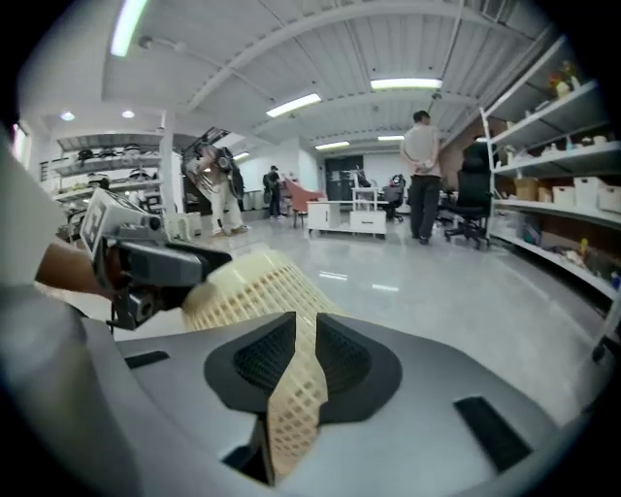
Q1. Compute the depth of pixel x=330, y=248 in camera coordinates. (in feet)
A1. 4.4 feet

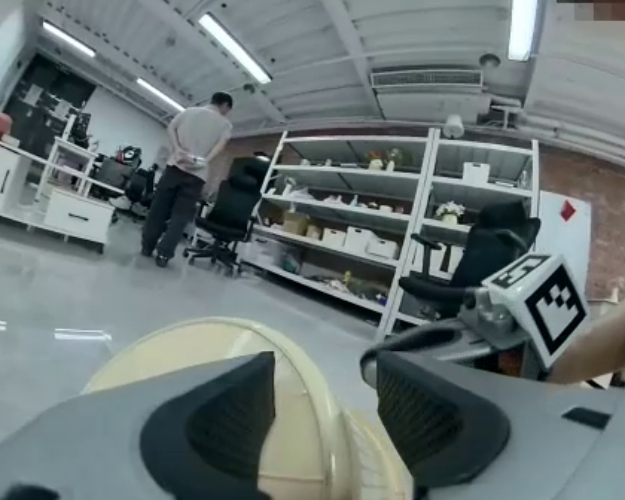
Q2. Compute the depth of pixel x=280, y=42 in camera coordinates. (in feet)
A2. 7.5 feet

